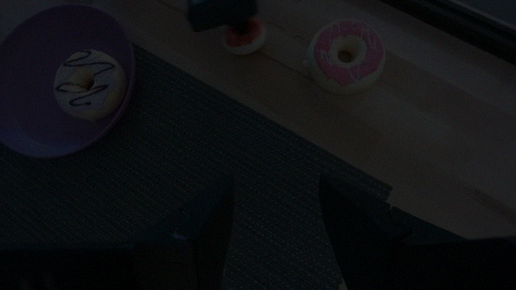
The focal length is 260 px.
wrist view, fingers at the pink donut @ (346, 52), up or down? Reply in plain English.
Per the wrist feed, pointing the jaws at the pink donut @ (346, 52) needs a move up.
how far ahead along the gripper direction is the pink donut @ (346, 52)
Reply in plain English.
The remaining forward travel before the fingers are even with the pink donut @ (346, 52) is 0.218 metres.
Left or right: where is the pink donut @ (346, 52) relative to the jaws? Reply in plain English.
To line up with the pink donut @ (346, 52), the gripper must shift right.
